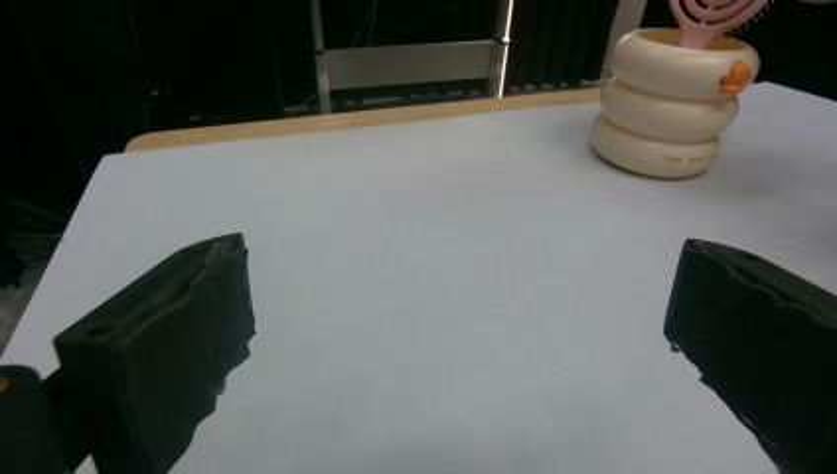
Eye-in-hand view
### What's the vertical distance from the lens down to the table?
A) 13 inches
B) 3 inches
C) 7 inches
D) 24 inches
C

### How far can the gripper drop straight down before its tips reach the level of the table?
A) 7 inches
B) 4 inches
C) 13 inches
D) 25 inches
B

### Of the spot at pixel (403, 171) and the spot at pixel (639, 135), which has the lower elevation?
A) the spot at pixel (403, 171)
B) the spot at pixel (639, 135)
A

